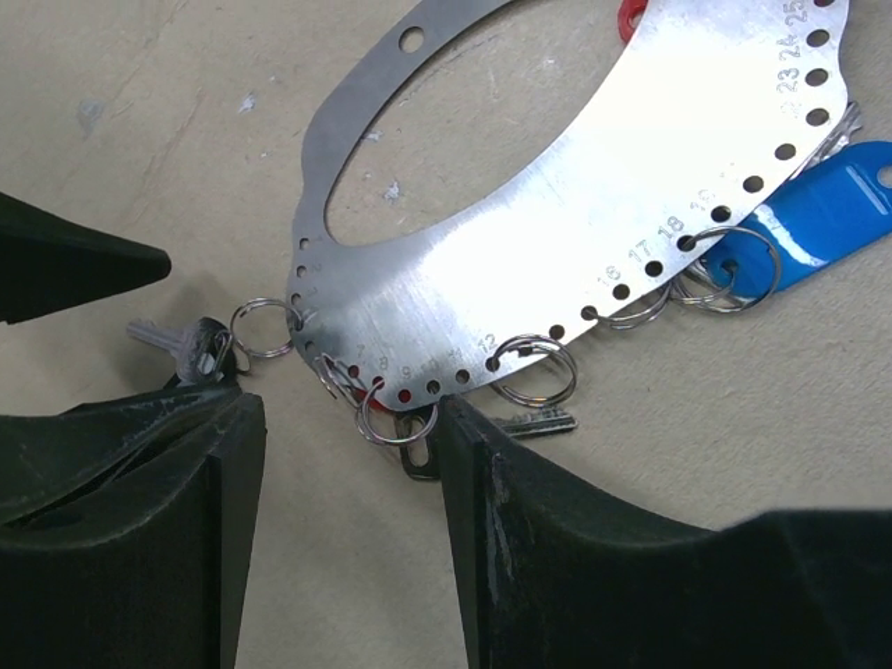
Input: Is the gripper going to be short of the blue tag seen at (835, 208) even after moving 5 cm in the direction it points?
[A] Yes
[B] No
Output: B
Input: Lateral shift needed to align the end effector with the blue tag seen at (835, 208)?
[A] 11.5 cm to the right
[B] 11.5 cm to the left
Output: A
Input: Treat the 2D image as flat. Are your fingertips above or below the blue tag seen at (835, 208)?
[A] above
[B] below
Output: B
